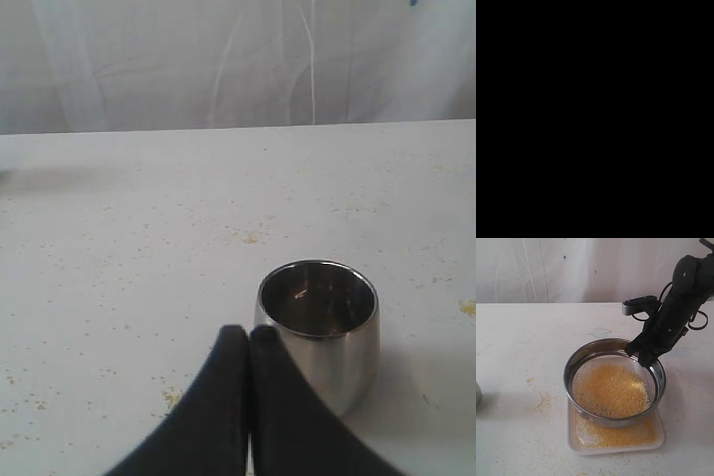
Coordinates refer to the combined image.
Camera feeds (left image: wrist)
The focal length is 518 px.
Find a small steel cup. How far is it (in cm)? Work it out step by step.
Pixel: (319, 323)
Endpoints: (280, 267), (375, 375)
Size in pixels = sqrt((375 - 280)^2 + (375 - 267)^2) = 144 px
True size ≈ 8.4 cm
Depth = focal length * true size / size in pixels = 518 * 8.4 / 144 = 30.2 cm
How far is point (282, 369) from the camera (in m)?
0.094
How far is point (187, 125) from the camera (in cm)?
79.5
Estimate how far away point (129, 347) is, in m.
0.362
